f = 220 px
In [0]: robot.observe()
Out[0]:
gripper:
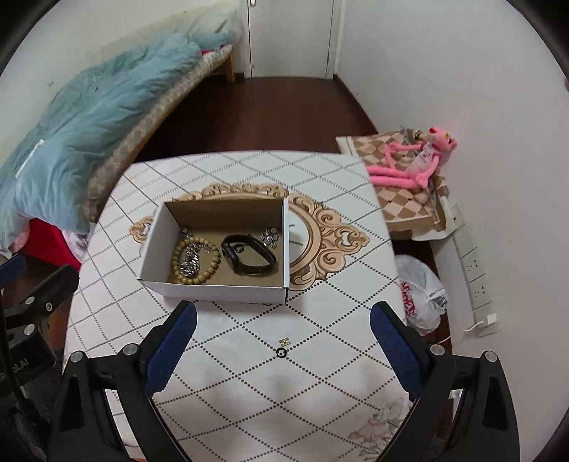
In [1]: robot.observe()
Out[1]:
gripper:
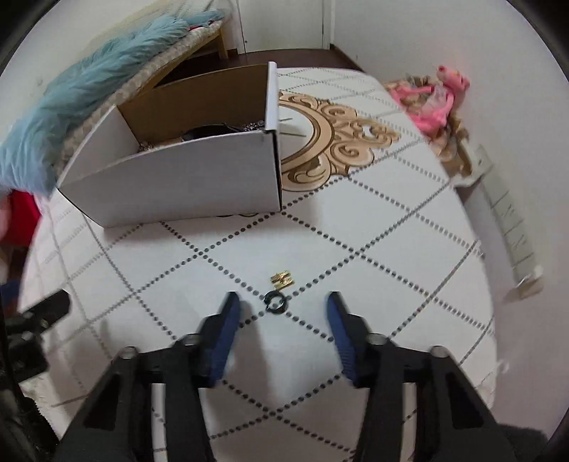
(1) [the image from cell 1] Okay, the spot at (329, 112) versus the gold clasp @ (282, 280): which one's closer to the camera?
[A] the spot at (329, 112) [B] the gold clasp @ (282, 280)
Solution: B
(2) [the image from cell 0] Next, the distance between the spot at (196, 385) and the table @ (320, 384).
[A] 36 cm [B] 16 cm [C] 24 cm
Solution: B
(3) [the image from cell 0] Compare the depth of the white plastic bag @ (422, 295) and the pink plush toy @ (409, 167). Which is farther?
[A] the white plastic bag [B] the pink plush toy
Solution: B
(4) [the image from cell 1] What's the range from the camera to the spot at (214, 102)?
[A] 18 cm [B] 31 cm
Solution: A
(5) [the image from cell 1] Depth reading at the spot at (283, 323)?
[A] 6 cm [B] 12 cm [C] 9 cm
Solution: B
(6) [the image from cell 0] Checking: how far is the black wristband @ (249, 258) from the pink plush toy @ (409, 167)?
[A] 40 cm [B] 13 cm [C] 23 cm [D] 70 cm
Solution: D
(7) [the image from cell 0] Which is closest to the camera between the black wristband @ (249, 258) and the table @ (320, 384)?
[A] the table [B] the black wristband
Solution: A
